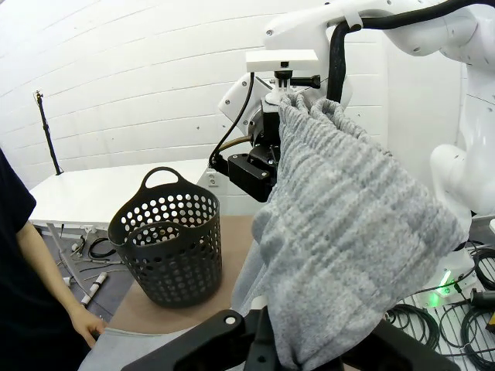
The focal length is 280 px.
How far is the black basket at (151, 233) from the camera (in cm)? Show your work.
True size ~ 27.5 cm
Opposite edges: (126, 203), (221, 276)
Size in the image = sqrt((221 - 126)**2 + (276 - 203)**2) = 120 px
Depth = focal length * true size / size in the image = 280 * 27.5 / 120 = 64.2 cm
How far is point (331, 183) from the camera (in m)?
0.09
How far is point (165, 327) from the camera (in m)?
0.52
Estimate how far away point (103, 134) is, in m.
1.97
